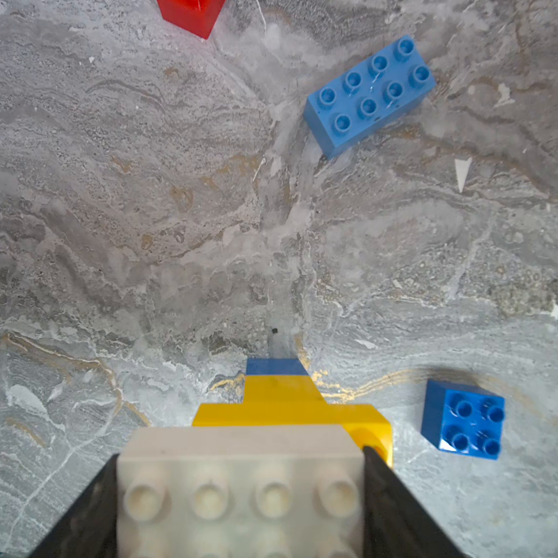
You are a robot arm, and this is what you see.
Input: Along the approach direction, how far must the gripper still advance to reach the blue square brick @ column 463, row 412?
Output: 6.1 centimeters or so.
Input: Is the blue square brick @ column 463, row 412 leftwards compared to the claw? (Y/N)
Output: N
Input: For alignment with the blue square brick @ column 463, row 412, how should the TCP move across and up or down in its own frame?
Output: Move 11.6 centimeters right and 4.9 centimeters down.
